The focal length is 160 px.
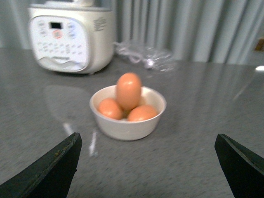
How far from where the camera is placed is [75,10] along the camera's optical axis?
369mm

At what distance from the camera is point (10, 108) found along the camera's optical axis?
312mm

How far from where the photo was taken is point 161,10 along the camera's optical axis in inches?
23.37

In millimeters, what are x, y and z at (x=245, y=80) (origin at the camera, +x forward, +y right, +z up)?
(516, 358, 65)

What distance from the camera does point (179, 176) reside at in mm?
202

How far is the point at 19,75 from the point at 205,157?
49.1 centimetres

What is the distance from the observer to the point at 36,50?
16.31 inches

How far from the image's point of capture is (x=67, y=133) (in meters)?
0.259

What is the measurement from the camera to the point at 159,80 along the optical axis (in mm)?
472

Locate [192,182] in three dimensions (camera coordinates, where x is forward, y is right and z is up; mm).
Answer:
(197, 73, -98)

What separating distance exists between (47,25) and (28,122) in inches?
9.30

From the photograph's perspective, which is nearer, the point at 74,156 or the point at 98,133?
the point at 74,156

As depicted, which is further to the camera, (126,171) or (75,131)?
(75,131)

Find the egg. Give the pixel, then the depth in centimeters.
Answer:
(128, 90), 24.9 centimeters

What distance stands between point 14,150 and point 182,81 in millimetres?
416

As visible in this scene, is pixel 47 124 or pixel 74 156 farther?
pixel 47 124

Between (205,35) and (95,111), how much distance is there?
593 mm

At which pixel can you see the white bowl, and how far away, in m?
[123, 128], 0.227 m

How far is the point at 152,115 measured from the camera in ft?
0.806
